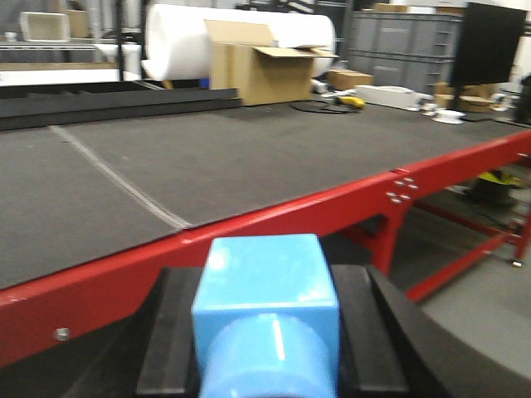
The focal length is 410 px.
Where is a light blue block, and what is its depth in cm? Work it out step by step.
Position in the image: (266, 307)
Edge pixels: (192, 316), (338, 316)
Size in the image = 338 - 192 = 146 px
Physical size: about 3.1 cm
Depth = focal length * physical size / size in the image = 410 * 3.1 / 146 = 8.7 cm
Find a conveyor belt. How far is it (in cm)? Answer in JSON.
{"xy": [207, 167], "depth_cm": 98.0}
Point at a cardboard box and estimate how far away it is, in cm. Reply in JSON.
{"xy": [268, 75], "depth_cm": 172.1}
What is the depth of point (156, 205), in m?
0.795
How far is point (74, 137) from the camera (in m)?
1.146
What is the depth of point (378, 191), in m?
1.120
